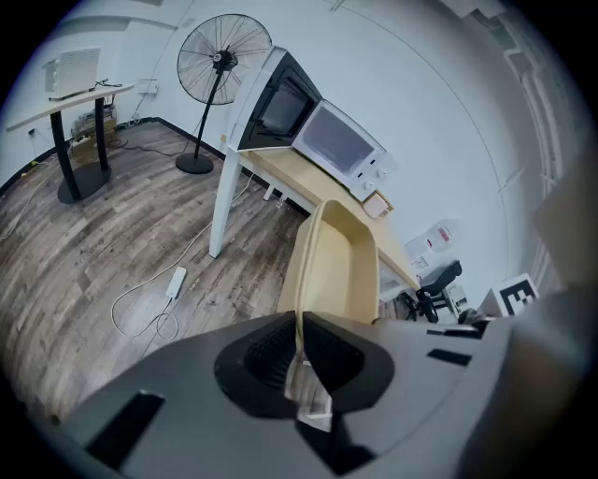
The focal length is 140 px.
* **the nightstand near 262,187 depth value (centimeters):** not found
* **which nearer the point at 381,171 vs the point at 316,323:** point at 316,323
* **viewer distance to the container near 340,267 (centimeters):** 18.8
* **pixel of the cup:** not in view
